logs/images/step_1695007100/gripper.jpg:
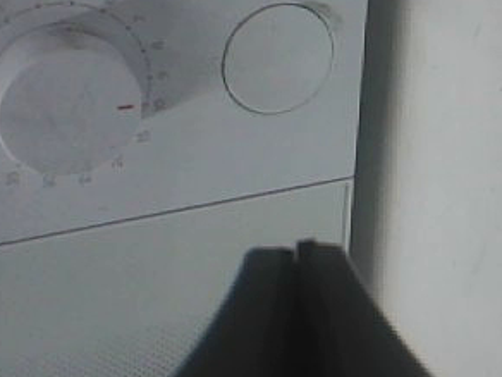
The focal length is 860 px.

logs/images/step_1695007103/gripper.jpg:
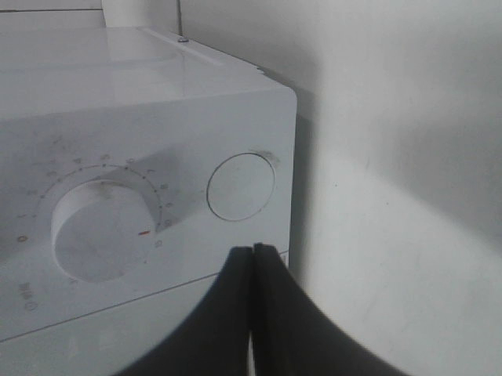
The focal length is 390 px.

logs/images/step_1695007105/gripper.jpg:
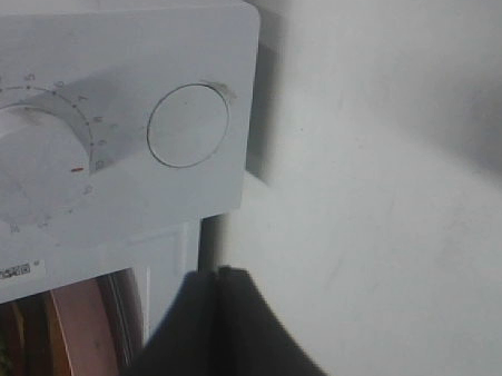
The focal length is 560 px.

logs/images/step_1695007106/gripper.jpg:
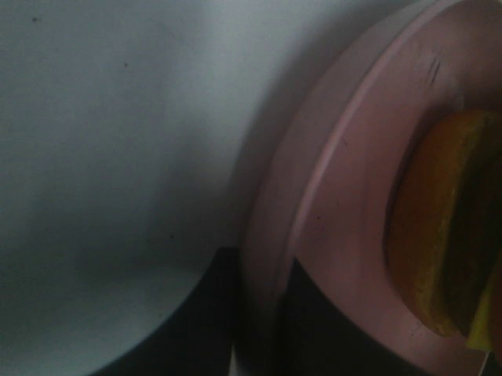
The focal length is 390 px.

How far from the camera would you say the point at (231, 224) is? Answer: 13.2 cm
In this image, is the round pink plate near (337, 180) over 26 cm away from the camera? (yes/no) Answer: no
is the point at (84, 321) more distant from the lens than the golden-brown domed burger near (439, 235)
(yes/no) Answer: no
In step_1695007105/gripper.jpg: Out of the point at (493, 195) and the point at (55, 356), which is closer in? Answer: the point at (493, 195)
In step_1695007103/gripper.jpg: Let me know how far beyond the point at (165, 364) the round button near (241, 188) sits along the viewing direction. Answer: 12.7 cm
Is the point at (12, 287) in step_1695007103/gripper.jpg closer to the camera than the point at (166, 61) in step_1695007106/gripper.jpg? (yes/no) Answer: no
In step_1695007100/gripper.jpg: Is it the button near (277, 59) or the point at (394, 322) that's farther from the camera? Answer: the point at (394, 322)
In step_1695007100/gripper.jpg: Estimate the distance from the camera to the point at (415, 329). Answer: 29.4 cm
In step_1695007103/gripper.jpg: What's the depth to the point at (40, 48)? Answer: 27.2 cm
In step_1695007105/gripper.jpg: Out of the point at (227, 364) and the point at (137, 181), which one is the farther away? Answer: the point at (137, 181)
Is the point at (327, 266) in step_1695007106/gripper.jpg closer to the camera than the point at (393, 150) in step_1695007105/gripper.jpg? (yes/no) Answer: yes
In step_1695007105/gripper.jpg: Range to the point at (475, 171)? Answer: 16.5 cm
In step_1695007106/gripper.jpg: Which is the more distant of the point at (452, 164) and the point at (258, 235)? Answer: the point at (452, 164)
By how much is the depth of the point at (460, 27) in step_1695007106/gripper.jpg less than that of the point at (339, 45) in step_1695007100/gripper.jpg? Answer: 11.8 cm
